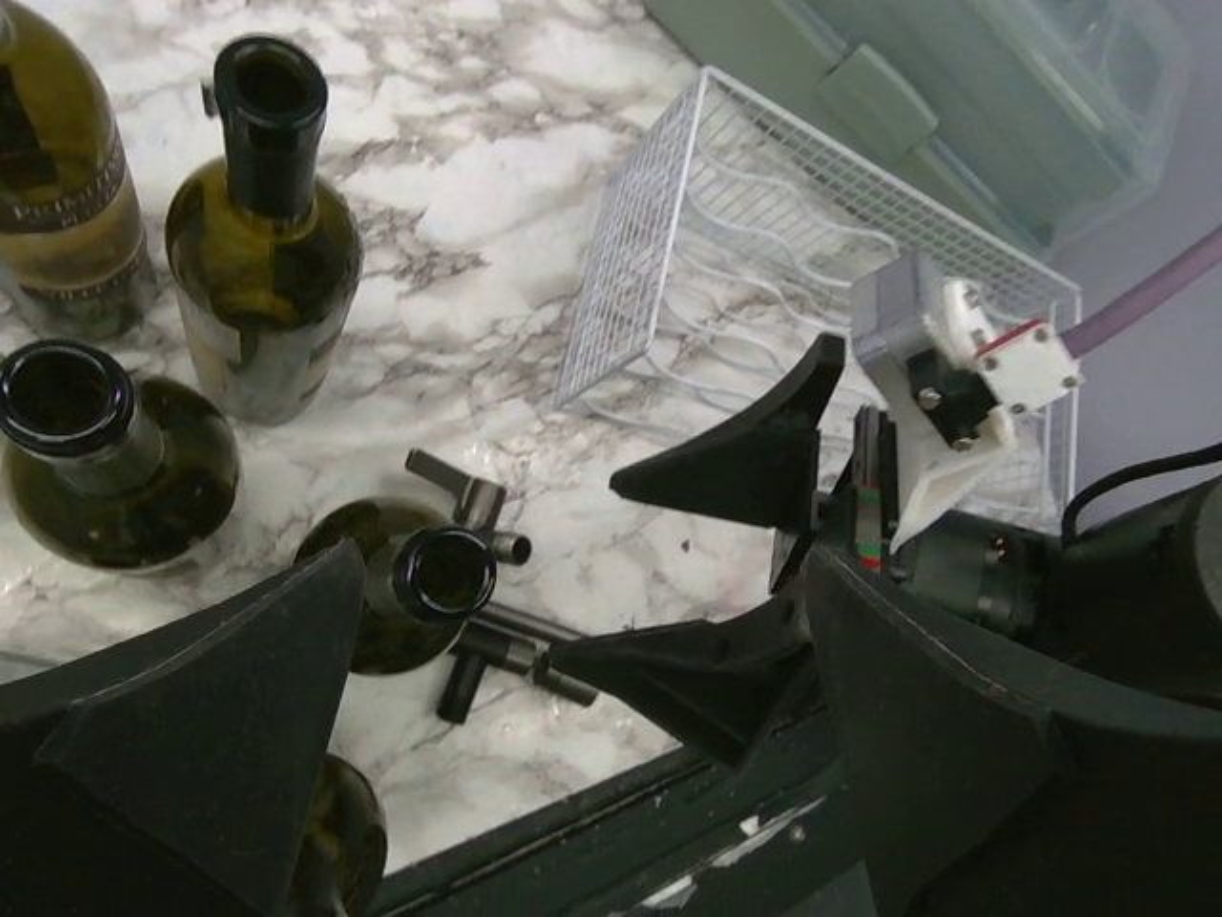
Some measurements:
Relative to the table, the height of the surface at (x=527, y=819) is 0 centimeters.
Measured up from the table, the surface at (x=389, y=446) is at 0 centimeters.
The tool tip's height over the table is 36 centimeters.
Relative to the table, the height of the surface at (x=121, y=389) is 29 centimeters.
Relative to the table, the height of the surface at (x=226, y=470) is 19 centimeters.
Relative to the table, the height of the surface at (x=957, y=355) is 37 centimeters.
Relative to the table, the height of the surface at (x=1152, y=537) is 38 centimeters.
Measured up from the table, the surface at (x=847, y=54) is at 12 centimeters.
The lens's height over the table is 50 centimeters.
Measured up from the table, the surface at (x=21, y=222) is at 15 centimeters.
